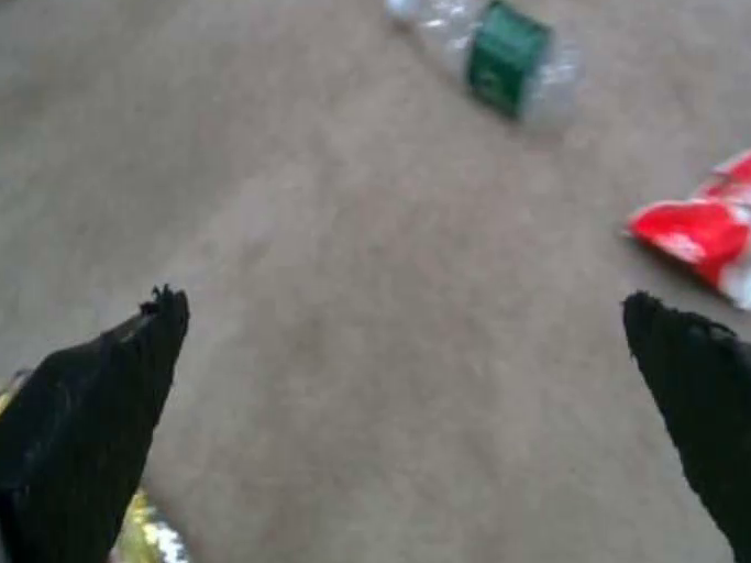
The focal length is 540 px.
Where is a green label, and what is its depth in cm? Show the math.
Pixel: (512, 42)
Endpoints: (473, 44), (532, 70)
Span in the image = √((532 − 473)² + (70 − 44)²) = 64 px
Actual span ≈ 5.2 cm
Distance from the camera = focal length × actual span ÷ span in the image = 540 × 5.2 ÷ 64 = 43.9 cm
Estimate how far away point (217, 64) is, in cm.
48.8
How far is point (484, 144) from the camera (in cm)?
47.0
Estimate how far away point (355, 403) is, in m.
0.374
